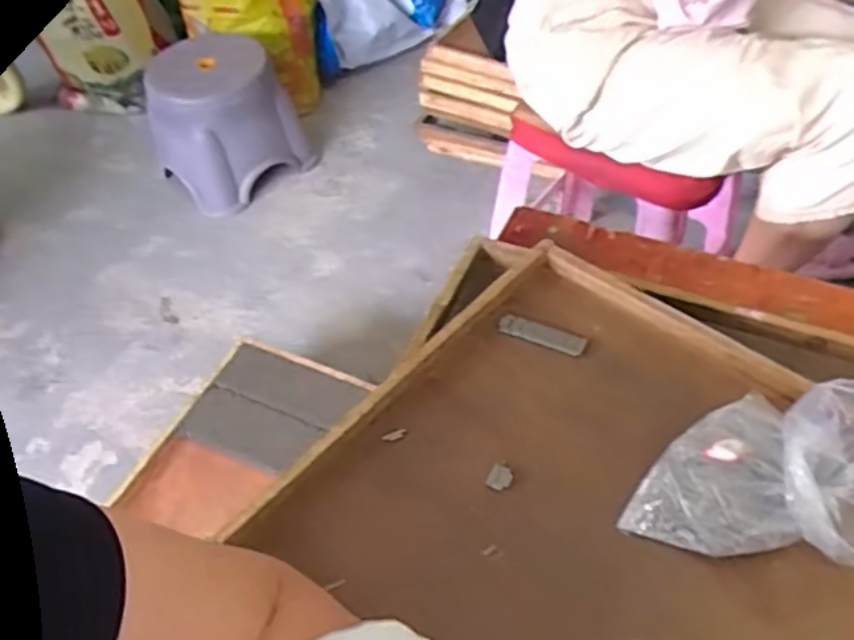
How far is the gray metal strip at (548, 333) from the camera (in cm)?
66.9
